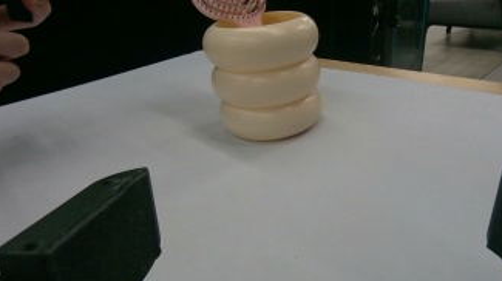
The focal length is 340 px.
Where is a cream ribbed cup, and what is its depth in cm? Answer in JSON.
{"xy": [266, 73], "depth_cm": 28.1}
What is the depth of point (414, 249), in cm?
19.0
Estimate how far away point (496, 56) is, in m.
2.83
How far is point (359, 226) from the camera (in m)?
0.21
